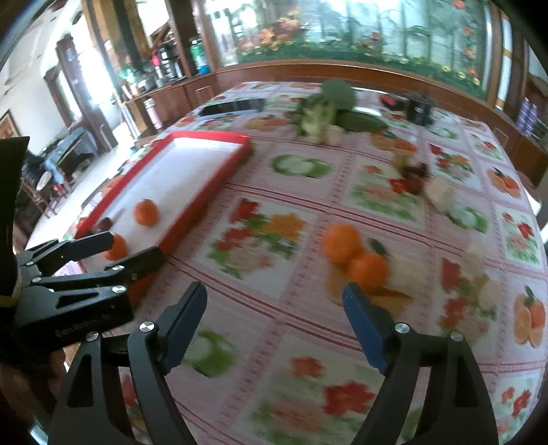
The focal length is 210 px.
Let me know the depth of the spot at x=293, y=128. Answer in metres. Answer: 0.345 m.
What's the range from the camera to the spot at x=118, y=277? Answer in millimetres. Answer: 98 mm.
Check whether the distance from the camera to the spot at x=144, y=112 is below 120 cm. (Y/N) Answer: N.
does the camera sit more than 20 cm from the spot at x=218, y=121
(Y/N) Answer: Y.
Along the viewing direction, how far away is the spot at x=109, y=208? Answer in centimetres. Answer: 28.8 cm.
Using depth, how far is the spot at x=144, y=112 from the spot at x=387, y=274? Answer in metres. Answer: 2.274 m.
